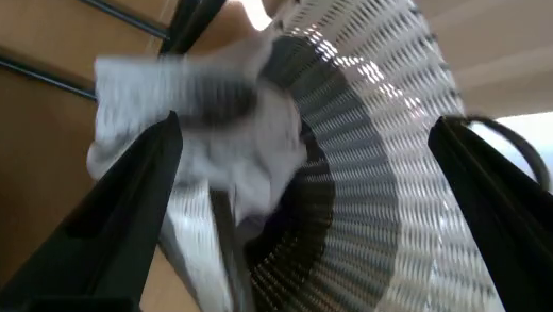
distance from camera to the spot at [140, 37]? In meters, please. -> 0.649
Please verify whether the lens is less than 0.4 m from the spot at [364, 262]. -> no
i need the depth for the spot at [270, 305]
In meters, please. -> 0.667
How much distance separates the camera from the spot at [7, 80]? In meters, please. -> 0.566
